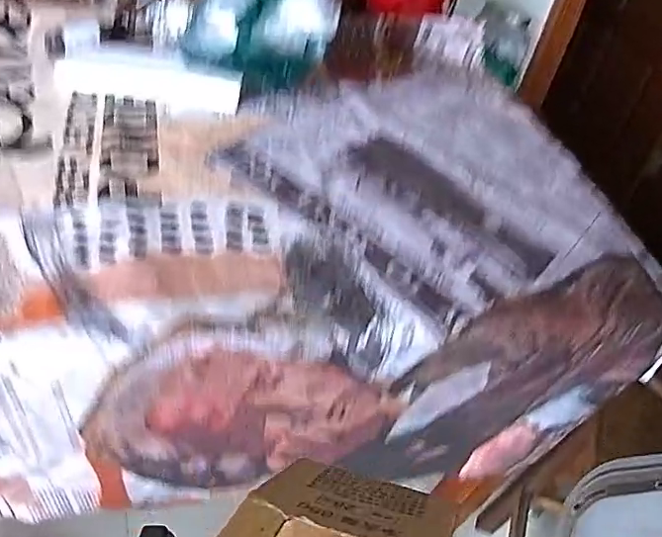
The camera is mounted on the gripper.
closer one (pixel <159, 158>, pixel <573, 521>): Pixel <573, 521>
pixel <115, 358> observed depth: 11 inches
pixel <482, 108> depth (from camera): 23 inches
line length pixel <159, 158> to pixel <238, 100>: 4 inches
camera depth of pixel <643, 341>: 16 inches
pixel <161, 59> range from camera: 19 inches
